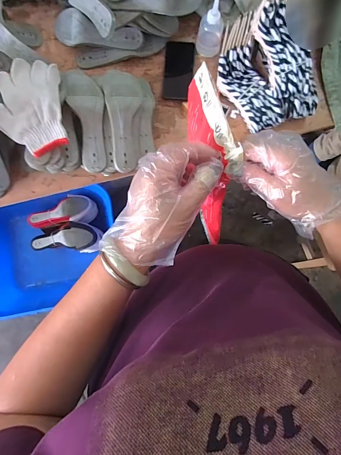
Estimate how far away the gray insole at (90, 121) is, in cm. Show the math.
Endpoints: (76, 69), (103, 172)
Actual span ≈ 23.9 cm
Span in the image = √((103 − 76)² + (172 − 69)²) = 106 px
Focal length ≈ 280 px
Distance from the camera = focal length × actual span ÷ span in the image = 280 × 23.9 ÷ 106 = 63.1 cm
